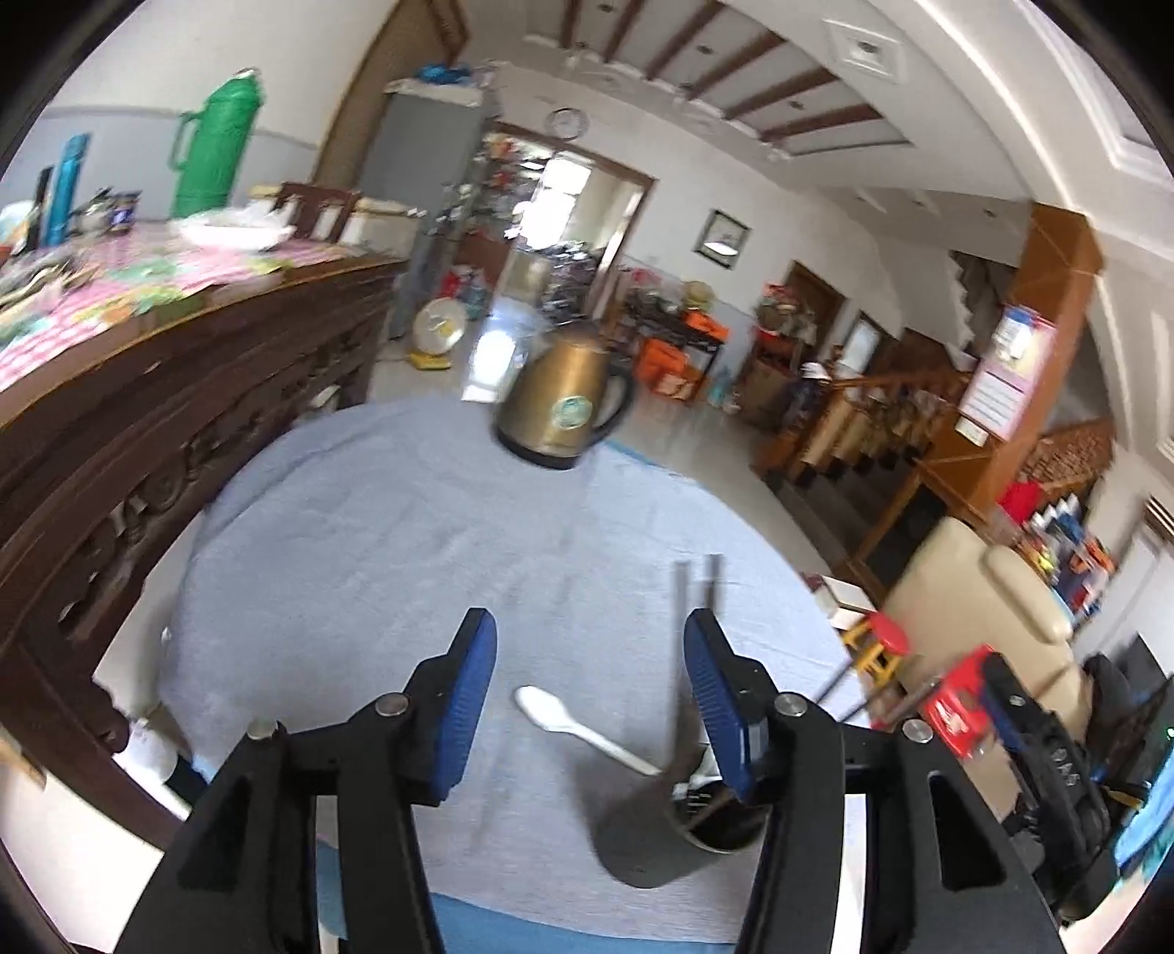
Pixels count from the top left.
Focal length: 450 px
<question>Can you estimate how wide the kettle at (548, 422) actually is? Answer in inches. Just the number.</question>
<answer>8</answer>
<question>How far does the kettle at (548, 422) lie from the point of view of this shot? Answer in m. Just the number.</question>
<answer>0.67</answer>
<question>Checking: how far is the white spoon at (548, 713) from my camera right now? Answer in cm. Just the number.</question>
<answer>34</answer>
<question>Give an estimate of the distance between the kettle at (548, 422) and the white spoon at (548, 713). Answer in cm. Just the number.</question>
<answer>44</answer>
